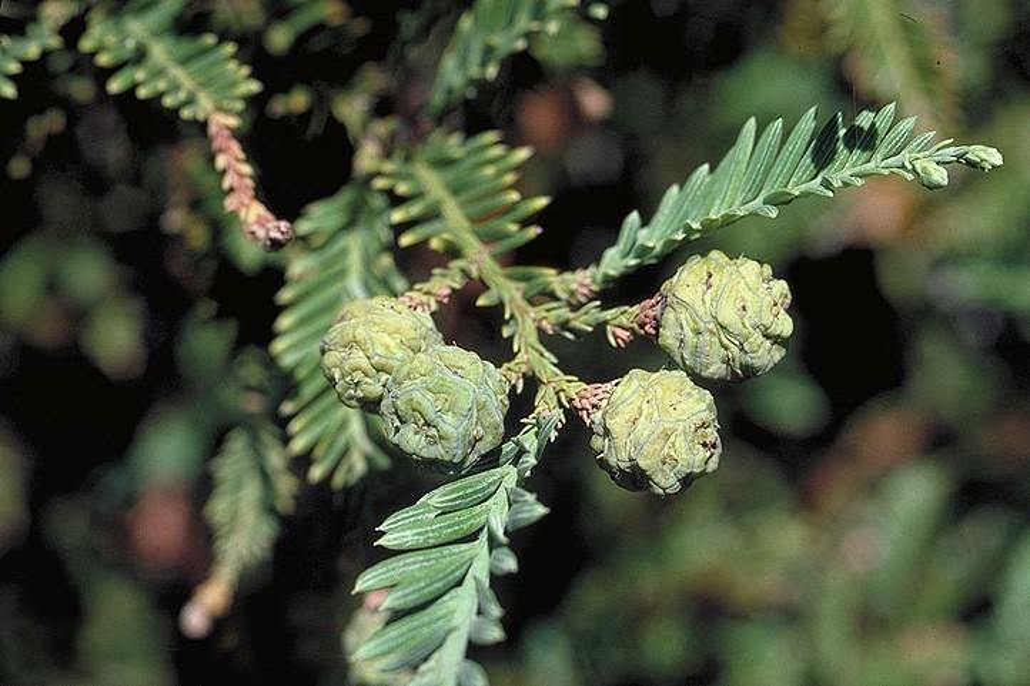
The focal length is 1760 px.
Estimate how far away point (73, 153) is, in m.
0.387
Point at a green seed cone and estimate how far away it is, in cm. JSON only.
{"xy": [725, 317], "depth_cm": 27.2}
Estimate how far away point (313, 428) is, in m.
0.334
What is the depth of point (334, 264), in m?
0.341
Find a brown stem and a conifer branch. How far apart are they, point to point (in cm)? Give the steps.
Brown stem: pixel (243, 186), depth ≈ 30.4 cm
Conifer branch: pixel (785, 178), depth ≈ 27.7 cm
Gap in the image plane ≈ 9.0 cm
Depth gap = 30.4 - 27.7 = 2.7 cm
Straight-line distance = √(gap in the image plane² + depth gap²) = √(9.0² + 2.7²) = 9.4 cm
